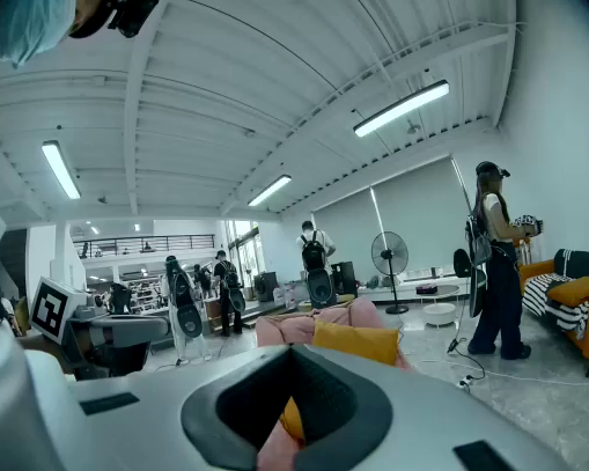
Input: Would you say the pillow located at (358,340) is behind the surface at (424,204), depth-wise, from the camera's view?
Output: nope
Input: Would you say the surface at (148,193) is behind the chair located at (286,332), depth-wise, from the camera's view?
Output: yep
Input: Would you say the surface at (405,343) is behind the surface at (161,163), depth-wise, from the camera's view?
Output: nope
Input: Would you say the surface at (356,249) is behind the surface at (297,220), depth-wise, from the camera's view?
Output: nope
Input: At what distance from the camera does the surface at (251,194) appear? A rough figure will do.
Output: Around 13 feet.
